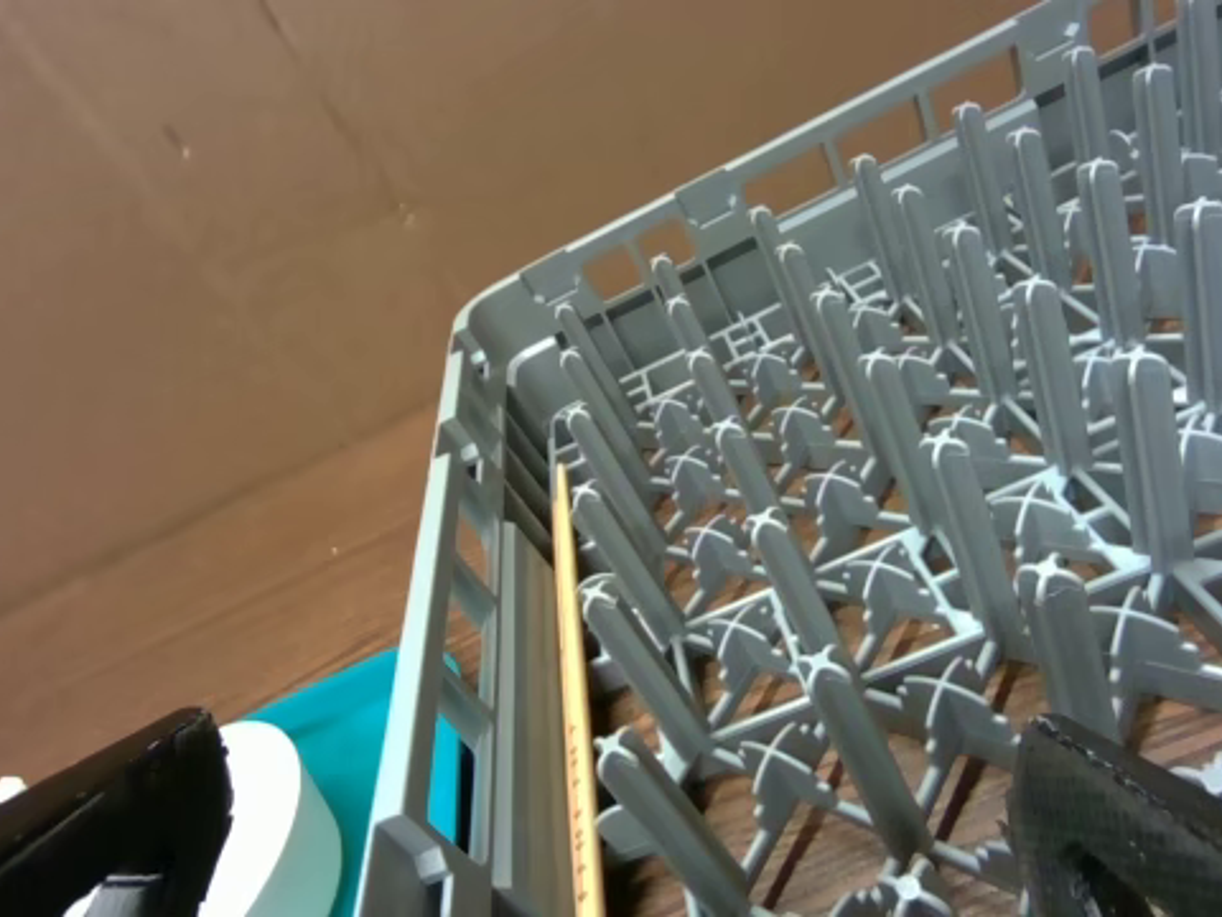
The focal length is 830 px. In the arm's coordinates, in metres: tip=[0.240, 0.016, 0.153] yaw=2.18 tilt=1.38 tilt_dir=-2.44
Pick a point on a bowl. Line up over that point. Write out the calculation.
Bowl: pixel (281, 816)
Where the gripper would land: below the picture
Offset right in the picture ≈ -0.191 m
Offset up in the picture ≈ 0.100 m
Picture right, in the arm's axes = (cos(yaw), sin(yaw)) = (cos(2.18), sin(2.18)) = (-0.572, 0.820)
Picture up, in the arm's axes = (-sin(yaw), cos(yaw)) = (-0.820, -0.572)
Move = offset right × picture right + offset up × picture up = -0.191 × (-0.572, 0.820) + 0.100 × (-0.820, -0.572) = (0.027, -0.214) m
Goal = tip + move = (0.240, 0.016) + (0.027, -0.214) = (0.267, -0.198) m
Distance to move = √(0.027² + (-0.214)²) = 0.216 m
Lined up before moving (within 0.02 m)? 0.216 ≥ 0.02, so no
